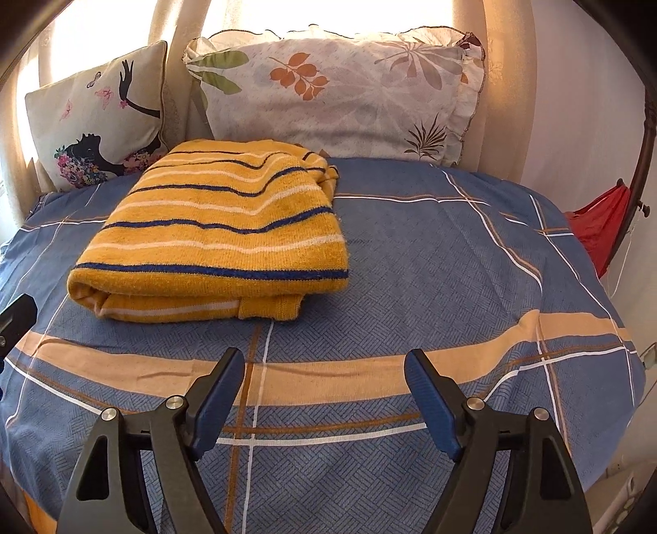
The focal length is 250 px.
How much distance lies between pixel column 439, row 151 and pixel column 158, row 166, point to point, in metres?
0.448 metres.
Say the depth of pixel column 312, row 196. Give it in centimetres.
15.8 centimetres.
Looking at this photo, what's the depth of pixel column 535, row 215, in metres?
0.301 metres.
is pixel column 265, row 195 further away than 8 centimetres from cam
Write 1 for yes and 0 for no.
1
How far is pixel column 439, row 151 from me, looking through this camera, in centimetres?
39.1 centimetres.
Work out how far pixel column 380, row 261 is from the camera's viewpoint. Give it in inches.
7.9 inches.
